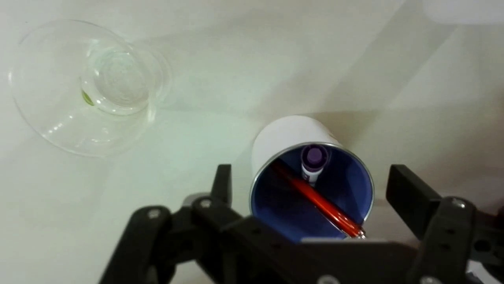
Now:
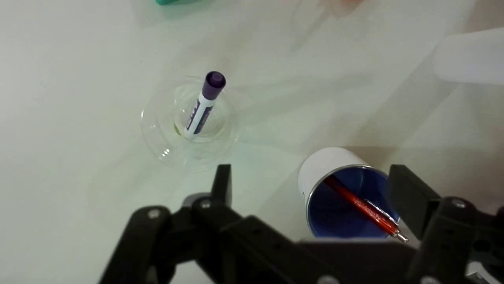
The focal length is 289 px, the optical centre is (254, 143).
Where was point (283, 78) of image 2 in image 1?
[225, 23]
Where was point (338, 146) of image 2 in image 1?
[301, 113]
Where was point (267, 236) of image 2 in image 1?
on the gripper
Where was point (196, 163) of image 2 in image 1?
[122, 141]
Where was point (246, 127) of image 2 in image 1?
[182, 92]
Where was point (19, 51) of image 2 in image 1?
out of view
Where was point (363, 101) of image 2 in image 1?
[333, 52]
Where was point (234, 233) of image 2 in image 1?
on the gripper
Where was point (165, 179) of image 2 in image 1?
[85, 162]
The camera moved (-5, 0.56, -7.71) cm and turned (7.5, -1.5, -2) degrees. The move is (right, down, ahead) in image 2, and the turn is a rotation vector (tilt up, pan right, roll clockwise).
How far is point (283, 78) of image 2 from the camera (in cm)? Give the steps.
Match in image 1: (225, 23)
Lens distortion: small
Without the rotation = (225, 23) rotated by (-7.5, 1.5, 2) degrees = (237, 65)
Parallax in x = 237 - 283 = -46 px
Pixels from centre = 237 - 254 = -17 px
Depth = (focal length * move right - pixels from centre * move ahead) / parallax = (289 * (-5) - (-17) * (-7.71)) / (-46) = (-1445 - 131.07) / (-46) = -1576.07 / (-46) = 34.3 cm
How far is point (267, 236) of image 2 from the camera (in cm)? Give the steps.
Match in image 1: it moves with the camera, so can't triangulate
Depth ≈ 8.9 cm
